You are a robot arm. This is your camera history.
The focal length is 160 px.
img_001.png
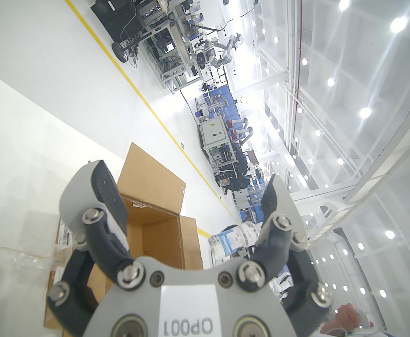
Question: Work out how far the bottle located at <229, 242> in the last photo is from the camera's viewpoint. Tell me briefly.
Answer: About 44 cm from the camera.

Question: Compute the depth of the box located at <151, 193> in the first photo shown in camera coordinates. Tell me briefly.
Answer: 43 cm from the camera.

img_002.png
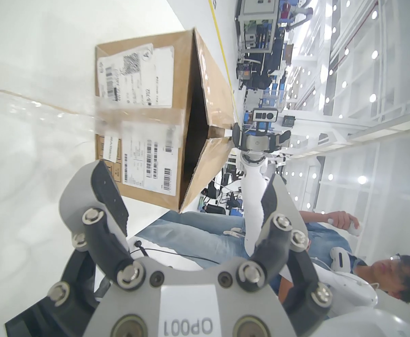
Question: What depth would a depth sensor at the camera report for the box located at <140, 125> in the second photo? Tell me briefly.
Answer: 22 cm or so.

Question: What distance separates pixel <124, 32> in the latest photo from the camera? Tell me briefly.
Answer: 27 cm or so.

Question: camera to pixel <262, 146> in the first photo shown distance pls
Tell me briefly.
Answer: I'd say 692 cm.

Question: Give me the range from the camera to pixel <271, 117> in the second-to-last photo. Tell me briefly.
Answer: Around 667 cm.

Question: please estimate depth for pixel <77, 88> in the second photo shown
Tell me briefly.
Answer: Depth: 22 cm.

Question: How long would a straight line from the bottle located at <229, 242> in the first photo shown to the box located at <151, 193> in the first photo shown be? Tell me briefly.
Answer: Just about 25 cm.

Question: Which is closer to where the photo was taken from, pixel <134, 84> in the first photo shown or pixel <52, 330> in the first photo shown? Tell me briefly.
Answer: Pixel <52, 330> in the first photo shown, by the look of it.

